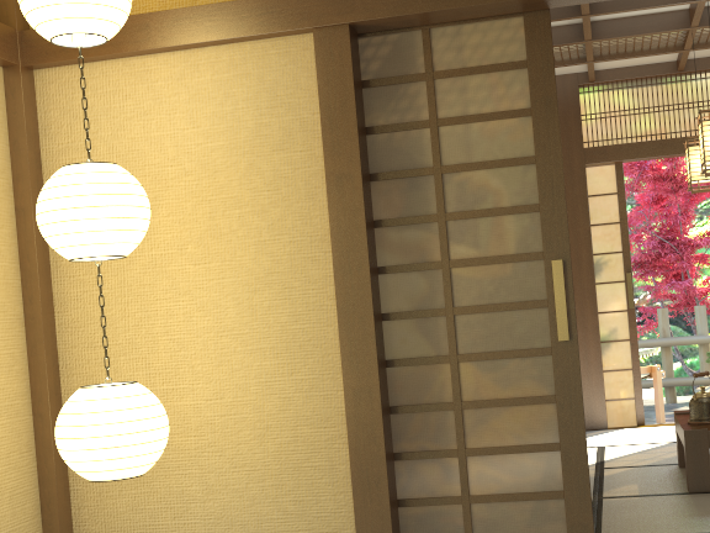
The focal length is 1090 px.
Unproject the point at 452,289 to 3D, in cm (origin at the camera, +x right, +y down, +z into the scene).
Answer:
(37, 9, 416)

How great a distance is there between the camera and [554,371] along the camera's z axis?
4.05m

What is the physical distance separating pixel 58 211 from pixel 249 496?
4.53 ft

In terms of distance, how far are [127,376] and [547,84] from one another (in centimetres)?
197

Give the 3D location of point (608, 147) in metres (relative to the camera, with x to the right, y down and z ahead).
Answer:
(2.11, -0.99, 9.05)

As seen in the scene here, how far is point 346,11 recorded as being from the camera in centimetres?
407

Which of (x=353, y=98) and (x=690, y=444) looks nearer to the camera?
(x=353, y=98)

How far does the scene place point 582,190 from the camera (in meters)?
9.09

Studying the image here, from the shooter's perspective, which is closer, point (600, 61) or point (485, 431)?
point (485, 431)

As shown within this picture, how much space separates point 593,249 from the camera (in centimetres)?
925

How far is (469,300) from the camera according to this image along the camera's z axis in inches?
163

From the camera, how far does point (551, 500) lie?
13.3 ft

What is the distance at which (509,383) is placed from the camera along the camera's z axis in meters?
4.10

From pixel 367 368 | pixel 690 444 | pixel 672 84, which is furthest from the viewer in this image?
pixel 672 84

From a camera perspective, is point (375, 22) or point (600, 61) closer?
point (375, 22)

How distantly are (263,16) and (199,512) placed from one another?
6.25 ft

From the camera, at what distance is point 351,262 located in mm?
4070

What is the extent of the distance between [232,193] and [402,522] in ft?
4.68

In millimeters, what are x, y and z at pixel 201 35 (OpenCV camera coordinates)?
(-577, -871, 4200)

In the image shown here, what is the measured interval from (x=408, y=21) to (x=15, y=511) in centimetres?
234

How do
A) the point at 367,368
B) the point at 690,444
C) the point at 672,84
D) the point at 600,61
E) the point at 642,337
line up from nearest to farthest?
the point at 367,368 → the point at 690,444 → the point at 600,61 → the point at 672,84 → the point at 642,337

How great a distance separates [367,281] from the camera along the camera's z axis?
4054 mm

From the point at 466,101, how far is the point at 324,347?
1075mm
